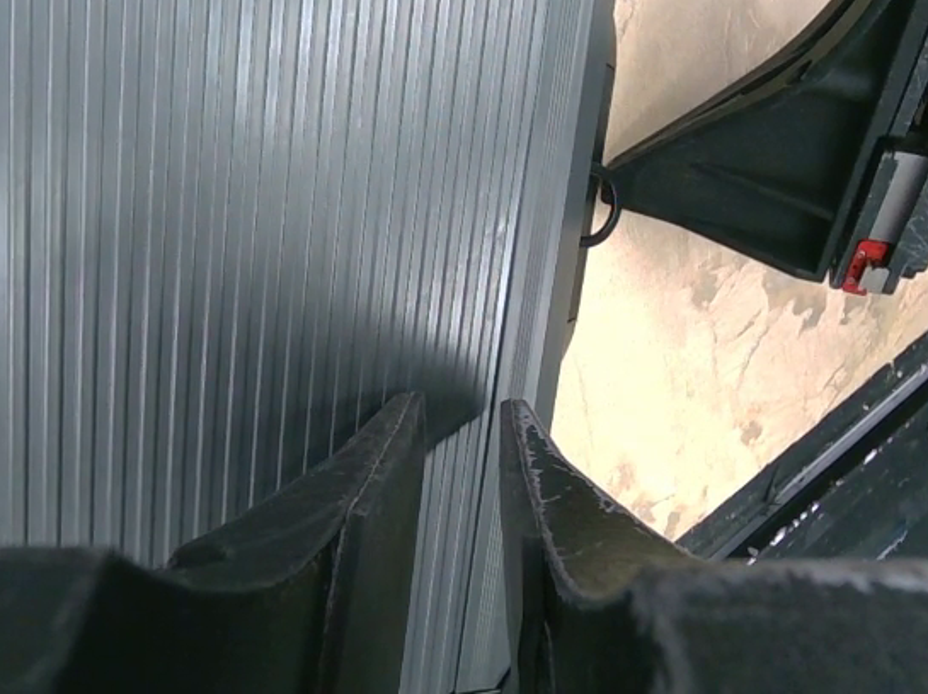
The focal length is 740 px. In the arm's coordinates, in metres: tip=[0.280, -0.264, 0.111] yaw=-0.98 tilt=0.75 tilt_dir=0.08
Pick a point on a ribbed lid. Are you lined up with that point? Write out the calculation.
Ribbed lid: at (106, 133)
Spot straight below the gripper: (447, 399)
Error right in the picture ≈ -0.060 m
Error up in the picture ≈ 0.055 m
Picture right, in the arm's axes = (cos(yaw), sin(yaw)) = (cos(-0.98), sin(-0.98)) = (0.557, -0.830)
Picture up, in the arm's axes = (-sin(yaw), cos(yaw)) = (0.830, 0.557)
Move = error right × picture right + error up × picture up = -0.060 × (0.557, -0.830) + 0.055 × (0.830, 0.557) = (0.012, 0.080) m
Target = tip + move = (0.280, -0.264) + (0.012, 0.080) = (0.292, -0.184) m
Length of the move = √(0.012² + 0.080²) = 0.081 m
Lined up (within 0.02 m)? 0.081 ≥ 0.02, so no
